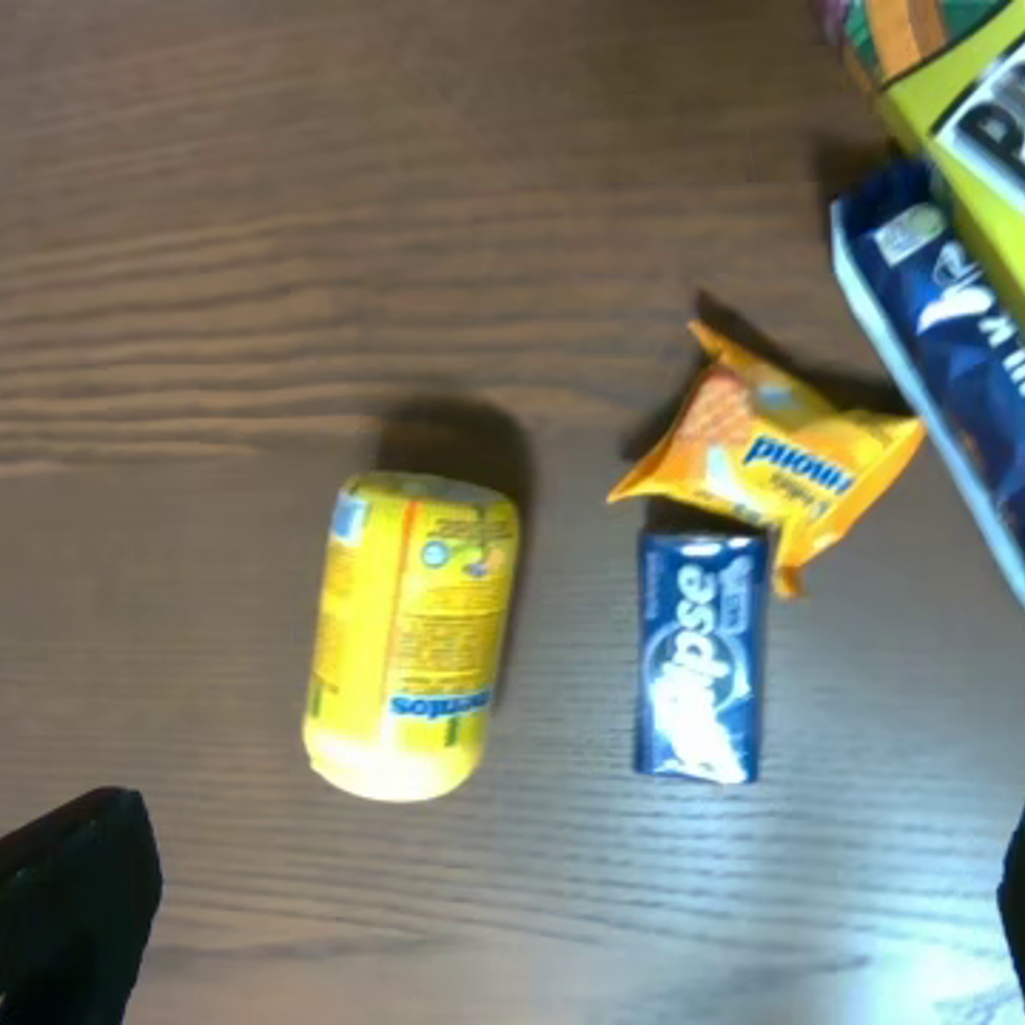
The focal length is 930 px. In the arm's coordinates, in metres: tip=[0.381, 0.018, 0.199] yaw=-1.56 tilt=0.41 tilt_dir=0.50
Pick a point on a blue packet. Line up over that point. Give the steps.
Blue packet: pixel (966, 368)
Spot straight below the gripper: (688, 568)
Offset right in the picture ≈ 0.075 m
Offset up in the picture ≈ 0.059 m
Picture right, in the arm's axes = (cos(yaw), sin(yaw)) = (cos(-1.56), sin(-1.56)) = (0.011, -1.000)
Picture up, in the arm's axes = (-sin(yaw), cos(yaw)) = (1.000, 0.011)
Move = offset right * picture right + offset up * picture up = 0.075 * (0.011, -1.000) + 0.059 * (1.000, 0.011) = (0.060, -0.074) m
Goal = tip + move = (0.381, 0.018) + (0.060, -0.074) = (0.441, -0.056) m
Distance to move = sqrt(0.060^2 + (-0.074)^2) = 0.095 m
Lined up to begin with (within 0.02 m)? 0.095 >= 0.02, so no
